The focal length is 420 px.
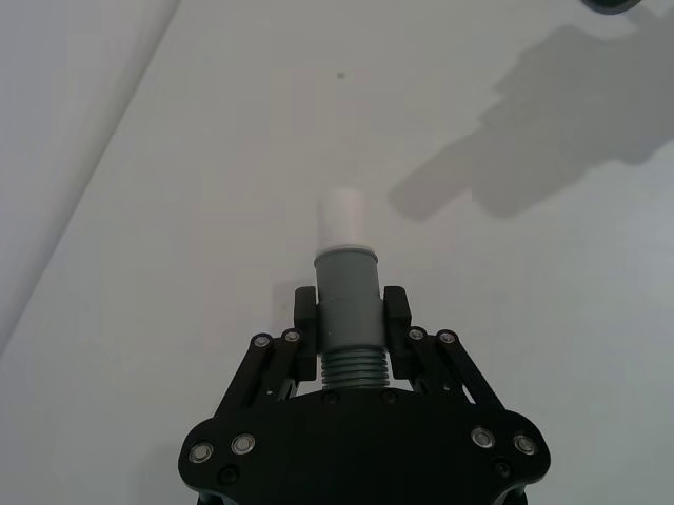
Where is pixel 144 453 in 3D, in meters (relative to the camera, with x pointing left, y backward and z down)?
(0.096, -0.206, 0.100)

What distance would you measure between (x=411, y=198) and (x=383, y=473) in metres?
0.170

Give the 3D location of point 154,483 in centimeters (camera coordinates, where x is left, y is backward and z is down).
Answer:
(8.9, -20.1, 11.3)

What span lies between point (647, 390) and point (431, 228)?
0.423ft

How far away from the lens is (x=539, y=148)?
243mm

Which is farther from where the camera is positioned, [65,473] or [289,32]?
[289,32]

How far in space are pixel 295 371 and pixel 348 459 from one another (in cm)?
5.0

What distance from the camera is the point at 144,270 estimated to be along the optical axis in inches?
9.44

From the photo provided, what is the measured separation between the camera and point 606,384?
0.197 metres

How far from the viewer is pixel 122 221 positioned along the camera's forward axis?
25.2cm

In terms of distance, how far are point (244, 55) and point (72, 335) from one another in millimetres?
210

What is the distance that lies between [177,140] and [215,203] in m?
0.056

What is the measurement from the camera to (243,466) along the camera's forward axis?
0.097 metres

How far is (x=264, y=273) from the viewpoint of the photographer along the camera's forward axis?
233mm

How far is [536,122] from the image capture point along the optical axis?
249 mm

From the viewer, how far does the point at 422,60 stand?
0.893 feet

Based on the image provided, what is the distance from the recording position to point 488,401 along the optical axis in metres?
0.123

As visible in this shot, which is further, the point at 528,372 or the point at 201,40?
the point at 201,40

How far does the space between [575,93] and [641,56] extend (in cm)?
4.9

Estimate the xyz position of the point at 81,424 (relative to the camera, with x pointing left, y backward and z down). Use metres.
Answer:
(0.133, -0.214, 0.089)
